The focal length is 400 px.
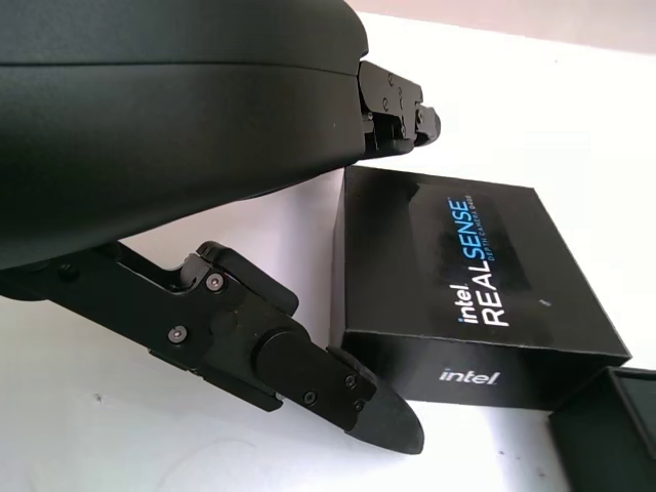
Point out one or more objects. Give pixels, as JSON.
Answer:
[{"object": "lid", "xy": [460, 277]}]

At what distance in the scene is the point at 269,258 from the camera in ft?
0.57

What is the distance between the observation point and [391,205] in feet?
0.51

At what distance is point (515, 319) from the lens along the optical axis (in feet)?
0.40

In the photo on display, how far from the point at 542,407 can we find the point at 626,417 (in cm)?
3.1

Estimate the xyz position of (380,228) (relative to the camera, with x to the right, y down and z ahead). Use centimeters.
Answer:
(1.9, -0.5, 14.4)

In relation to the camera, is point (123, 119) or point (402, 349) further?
point (402, 349)

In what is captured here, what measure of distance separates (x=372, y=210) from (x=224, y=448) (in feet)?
0.31

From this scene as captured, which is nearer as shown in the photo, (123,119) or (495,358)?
(123,119)

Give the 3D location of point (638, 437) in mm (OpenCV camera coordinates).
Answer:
(85, 53, 109)

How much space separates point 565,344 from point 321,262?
97 millimetres

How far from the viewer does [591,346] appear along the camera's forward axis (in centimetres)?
11.9

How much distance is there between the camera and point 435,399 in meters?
0.14

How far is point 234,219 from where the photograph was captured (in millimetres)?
188

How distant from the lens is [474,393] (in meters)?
0.14

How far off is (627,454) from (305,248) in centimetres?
13.0

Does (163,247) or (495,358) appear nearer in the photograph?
(495,358)

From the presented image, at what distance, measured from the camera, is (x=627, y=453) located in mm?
111
